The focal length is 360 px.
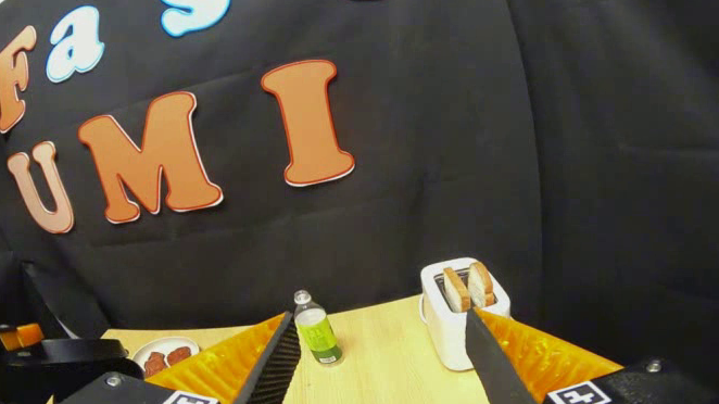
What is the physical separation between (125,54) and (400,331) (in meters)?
0.988

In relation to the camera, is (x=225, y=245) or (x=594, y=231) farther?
(x=225, y=245)

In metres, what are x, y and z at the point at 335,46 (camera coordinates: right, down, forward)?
(-0.058, -0.393, 0.706)

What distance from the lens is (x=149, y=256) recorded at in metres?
0.820

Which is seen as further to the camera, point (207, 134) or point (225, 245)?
point (225, 245)

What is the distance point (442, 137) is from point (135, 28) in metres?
0.833

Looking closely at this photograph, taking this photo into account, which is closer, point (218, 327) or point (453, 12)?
point (453, 12)

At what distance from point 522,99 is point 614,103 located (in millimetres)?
270

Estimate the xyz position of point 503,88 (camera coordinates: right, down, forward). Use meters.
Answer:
(0.362, -0.316, 0.775)

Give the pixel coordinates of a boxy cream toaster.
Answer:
(454, 324)

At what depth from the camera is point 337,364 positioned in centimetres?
65.8

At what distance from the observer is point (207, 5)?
2.076 feet

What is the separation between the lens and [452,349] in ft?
1.731

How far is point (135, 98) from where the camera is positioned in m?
0.678

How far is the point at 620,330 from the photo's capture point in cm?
64.1

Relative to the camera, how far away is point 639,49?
1.466ft

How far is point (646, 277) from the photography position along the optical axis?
0.562 meters

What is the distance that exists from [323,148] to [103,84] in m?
0.608
